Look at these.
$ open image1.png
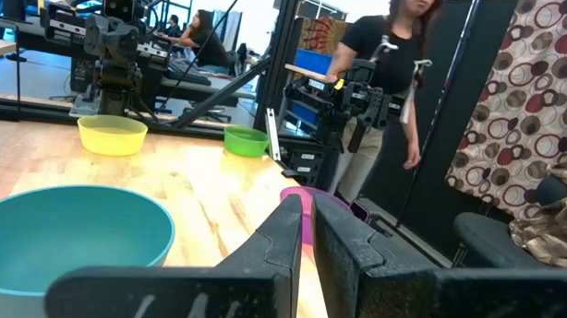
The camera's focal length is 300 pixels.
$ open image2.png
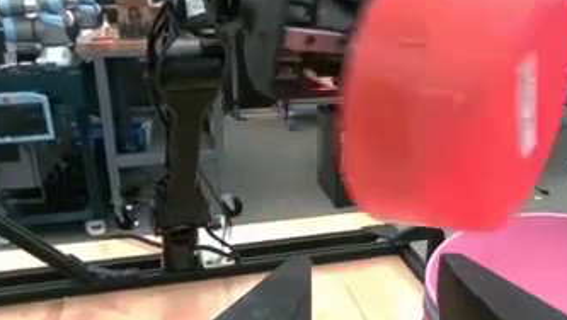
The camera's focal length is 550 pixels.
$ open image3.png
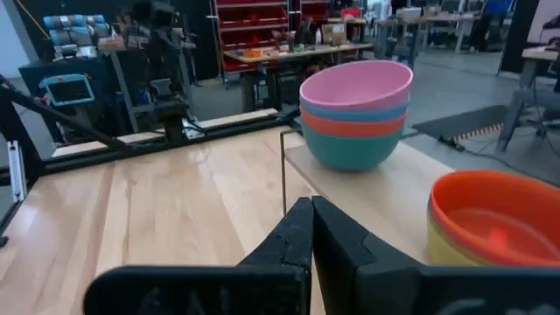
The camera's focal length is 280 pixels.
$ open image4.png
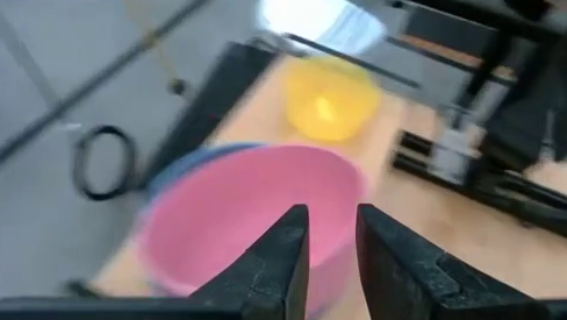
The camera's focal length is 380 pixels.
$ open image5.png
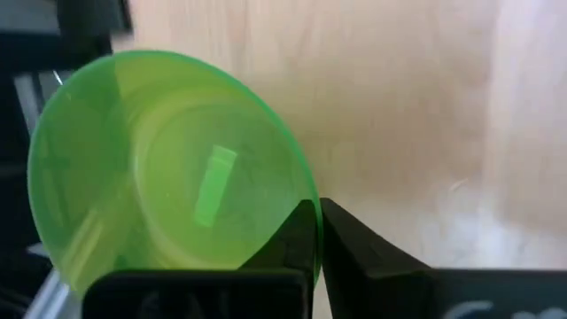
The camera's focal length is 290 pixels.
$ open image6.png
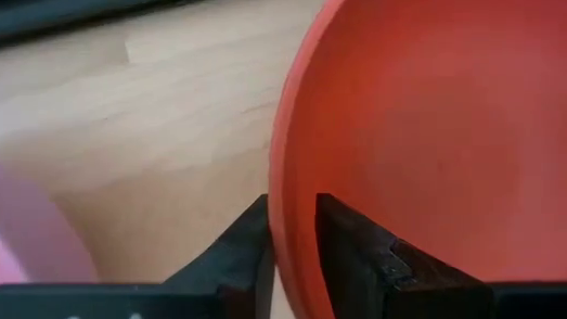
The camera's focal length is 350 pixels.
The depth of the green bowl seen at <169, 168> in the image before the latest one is 14.4 cm.
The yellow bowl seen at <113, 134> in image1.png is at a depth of 52.5 cm.
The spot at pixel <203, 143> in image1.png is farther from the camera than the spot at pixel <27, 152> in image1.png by 26.9 cm.
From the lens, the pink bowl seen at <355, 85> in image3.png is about 44.1 cm away.
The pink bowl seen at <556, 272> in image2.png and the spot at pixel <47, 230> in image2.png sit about 289.7 cm from each other.
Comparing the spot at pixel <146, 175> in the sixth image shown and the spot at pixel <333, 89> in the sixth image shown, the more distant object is the spot at pixel <146, 175> in the sixth image shown.
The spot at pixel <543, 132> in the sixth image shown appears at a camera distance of 14.0 cm.
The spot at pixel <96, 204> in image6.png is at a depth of 14.9 cm.
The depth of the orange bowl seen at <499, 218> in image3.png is 26.3 cm.
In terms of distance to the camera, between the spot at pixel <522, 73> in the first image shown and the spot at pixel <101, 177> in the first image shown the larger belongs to the spot at pixel <522, 73> in the first image shown.
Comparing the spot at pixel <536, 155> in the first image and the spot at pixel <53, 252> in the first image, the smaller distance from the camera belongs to the spot at pixel <53, 252> in the first image.
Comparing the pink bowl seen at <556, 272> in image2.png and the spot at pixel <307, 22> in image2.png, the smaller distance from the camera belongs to the spot at pixel <307, 22> in image2.png.
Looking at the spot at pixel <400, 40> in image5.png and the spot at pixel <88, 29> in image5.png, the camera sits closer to the spot at pixel <400, 40> in image5.png.
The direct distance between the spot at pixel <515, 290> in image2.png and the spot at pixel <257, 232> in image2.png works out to 92.1 cm.
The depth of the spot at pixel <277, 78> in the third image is 302.4 cm.
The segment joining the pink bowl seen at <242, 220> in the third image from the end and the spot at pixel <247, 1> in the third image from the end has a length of 238.0 cm.
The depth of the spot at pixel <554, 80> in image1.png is 146.7 cm.
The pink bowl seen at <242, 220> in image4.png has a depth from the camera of 31.7 cm.
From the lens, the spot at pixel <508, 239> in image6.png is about 14.1 cm away.
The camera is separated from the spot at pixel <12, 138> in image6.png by 14.5 cm.
